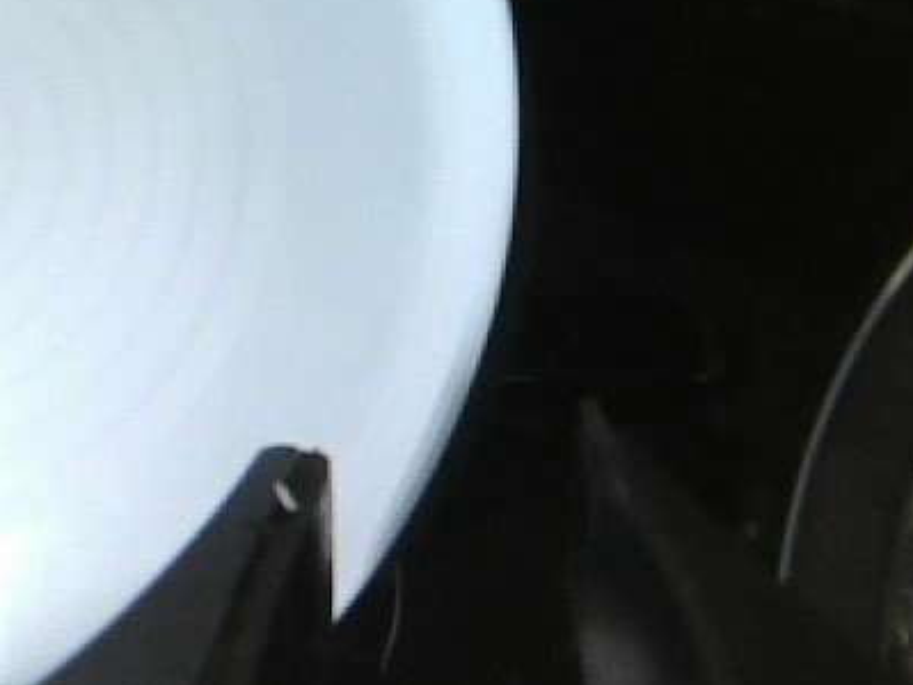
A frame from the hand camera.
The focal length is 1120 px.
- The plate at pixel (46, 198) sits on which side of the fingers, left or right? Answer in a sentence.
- To center on the plate at pixel (46, 198), the arm must translate left.
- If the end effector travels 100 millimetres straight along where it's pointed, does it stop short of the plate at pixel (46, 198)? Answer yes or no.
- no
